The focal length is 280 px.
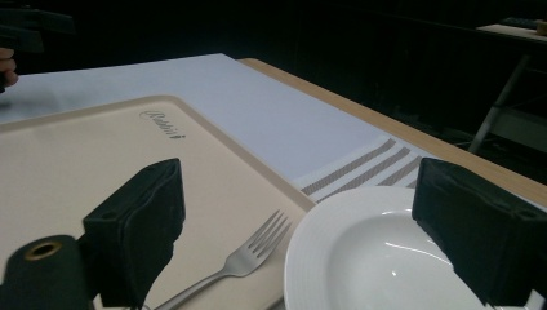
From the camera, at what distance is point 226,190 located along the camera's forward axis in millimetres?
294

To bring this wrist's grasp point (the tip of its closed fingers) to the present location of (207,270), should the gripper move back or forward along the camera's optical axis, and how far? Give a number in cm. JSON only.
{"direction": "forward", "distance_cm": 10.3}

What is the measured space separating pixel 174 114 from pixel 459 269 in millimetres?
420

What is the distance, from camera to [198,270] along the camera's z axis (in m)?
0.215

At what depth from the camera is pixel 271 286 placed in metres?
0.209

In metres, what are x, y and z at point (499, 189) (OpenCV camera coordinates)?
(0.058, 0.009, 0.071)

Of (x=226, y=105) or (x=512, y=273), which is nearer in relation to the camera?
(x=512, y=273)

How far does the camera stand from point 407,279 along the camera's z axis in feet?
0.705

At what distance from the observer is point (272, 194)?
295mm

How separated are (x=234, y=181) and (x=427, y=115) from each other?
163.2 cm

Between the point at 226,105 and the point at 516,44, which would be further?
the point at 516,44

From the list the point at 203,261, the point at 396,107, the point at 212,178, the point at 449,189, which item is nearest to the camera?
the point at 449,189

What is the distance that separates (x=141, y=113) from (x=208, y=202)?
0.230m

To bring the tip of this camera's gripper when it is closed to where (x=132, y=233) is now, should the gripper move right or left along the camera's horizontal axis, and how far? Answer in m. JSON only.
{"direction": "left", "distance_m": 0.039}

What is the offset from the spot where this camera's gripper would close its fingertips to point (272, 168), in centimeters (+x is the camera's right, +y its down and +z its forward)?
(-0.9, 0.9, 19.9)

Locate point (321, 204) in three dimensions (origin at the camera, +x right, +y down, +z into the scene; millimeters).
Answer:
(42, 43, 240)

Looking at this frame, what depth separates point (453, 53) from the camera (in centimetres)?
143.9

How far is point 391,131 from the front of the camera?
47.6 cm

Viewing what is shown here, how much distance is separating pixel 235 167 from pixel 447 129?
65.46 inches

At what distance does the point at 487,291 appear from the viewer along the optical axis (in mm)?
66

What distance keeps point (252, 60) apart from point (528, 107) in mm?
1414

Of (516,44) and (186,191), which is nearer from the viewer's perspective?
(186,191)

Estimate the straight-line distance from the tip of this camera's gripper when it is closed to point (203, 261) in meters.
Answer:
0.149

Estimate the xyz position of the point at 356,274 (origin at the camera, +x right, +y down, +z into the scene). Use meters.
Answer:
(0.064, 0.091, 0.213)

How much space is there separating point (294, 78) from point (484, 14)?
1.179 m

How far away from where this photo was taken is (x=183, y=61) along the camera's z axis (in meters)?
0.679

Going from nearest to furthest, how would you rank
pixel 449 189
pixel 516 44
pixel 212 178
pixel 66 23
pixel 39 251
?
pixel 39 251
pixel 449 189
pixel 212 178
pixel 66 23
pixel 516 44
